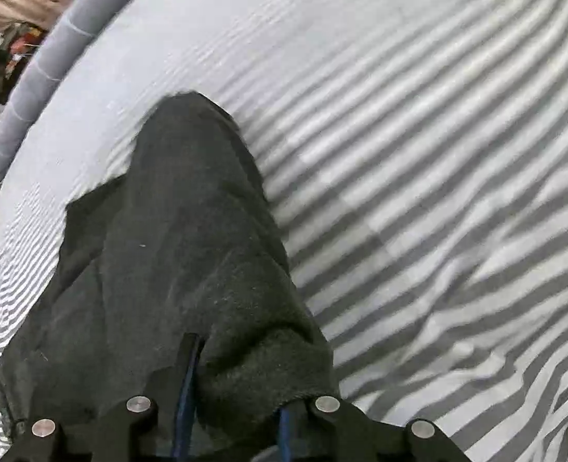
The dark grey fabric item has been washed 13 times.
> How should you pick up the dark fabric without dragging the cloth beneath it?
Pinch a raised fold and lift straight up.
> What is the Euclidean distance between the point at 73,43 and the grey-and-white striped bed sheet at 447,142 in centimeters?
roughly 111.9 cm
> how far away is the grey-and-white striped bed sheet at 447,142 from the camera in this shot
Answer in centimeters.
roughly 14.2 cm
> How much distance lies between point 12,179 and point 106,193, point to point in centimeters?
roughly 84.0 cm
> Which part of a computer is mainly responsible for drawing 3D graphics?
The graphics card (GPU).
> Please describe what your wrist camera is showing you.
A crumpled piece of dark grey fabric lies on a grey-and-white striped cloth, with parts of your dark gripper at the bottom edge.
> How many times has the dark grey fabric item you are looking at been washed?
It has been washed 13 times.
